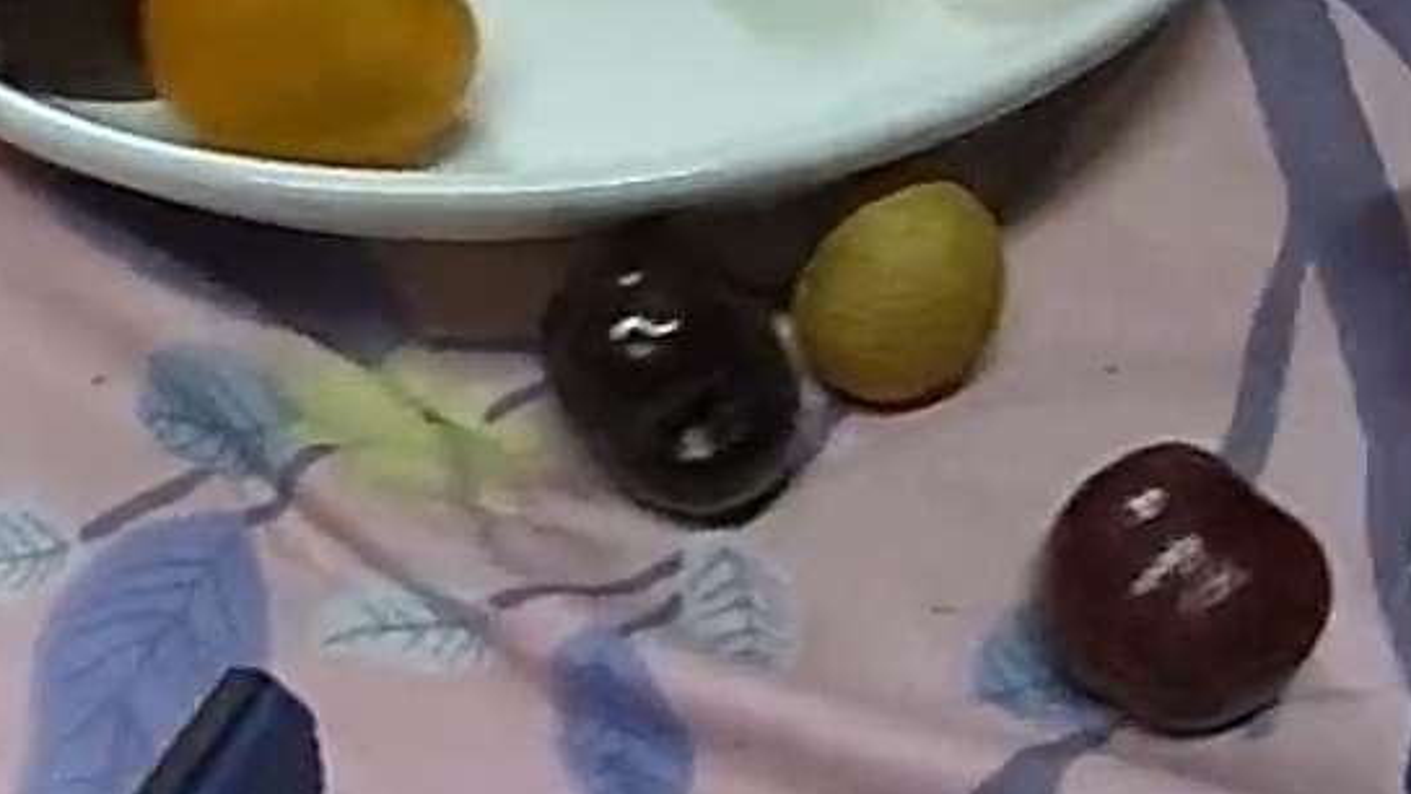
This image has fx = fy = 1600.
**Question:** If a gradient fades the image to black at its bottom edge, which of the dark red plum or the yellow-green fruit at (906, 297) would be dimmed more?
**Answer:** the dark red plum

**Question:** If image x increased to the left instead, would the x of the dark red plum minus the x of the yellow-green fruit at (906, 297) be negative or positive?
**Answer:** negative

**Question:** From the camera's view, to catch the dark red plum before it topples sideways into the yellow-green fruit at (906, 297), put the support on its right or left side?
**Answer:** left

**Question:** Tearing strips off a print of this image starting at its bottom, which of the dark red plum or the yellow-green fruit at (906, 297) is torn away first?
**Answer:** the dark red plum

